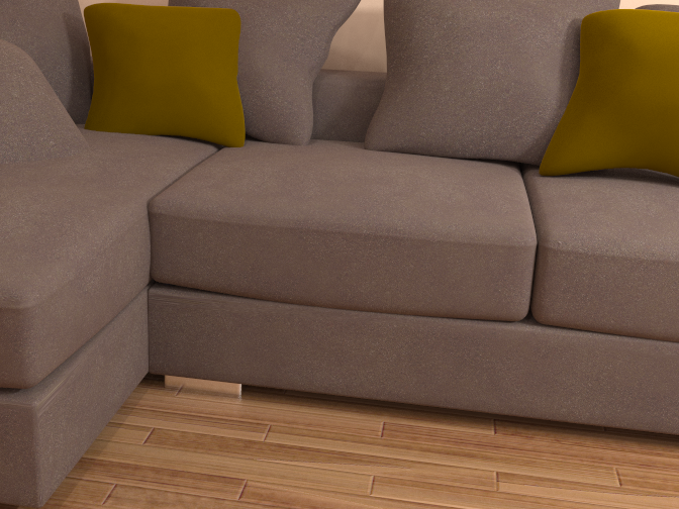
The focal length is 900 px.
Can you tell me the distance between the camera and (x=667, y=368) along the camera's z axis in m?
2.24

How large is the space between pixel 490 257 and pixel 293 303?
519 mm

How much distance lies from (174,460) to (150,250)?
0.54m

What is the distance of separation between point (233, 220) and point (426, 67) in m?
0.96

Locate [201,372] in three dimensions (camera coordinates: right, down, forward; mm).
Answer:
(-375, 319, 2433)

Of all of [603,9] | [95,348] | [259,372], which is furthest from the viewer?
[603,9]

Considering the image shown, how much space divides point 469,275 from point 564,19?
1.08m

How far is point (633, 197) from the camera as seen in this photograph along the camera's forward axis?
246 cm

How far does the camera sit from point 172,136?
300 centimetres

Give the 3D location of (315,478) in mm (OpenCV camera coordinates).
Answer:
(-57, 523, 2122)

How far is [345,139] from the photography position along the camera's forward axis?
3185mm

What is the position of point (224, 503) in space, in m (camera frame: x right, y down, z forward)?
(-0.26, 0.55, 2.01)

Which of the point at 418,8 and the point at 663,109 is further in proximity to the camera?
the point at 418,8

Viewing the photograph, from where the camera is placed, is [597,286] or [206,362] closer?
[597,286]

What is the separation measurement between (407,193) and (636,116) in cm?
72

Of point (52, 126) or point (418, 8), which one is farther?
point (418, 8)

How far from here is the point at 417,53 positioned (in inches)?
114

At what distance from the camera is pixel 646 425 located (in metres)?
2.30

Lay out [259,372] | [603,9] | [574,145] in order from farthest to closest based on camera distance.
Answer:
[603,9] > [574,145] > [259,372]

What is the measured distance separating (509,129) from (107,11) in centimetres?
141

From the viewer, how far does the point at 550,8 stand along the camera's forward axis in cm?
286

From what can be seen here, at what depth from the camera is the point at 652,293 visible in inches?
85.8

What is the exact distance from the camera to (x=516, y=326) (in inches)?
89.5
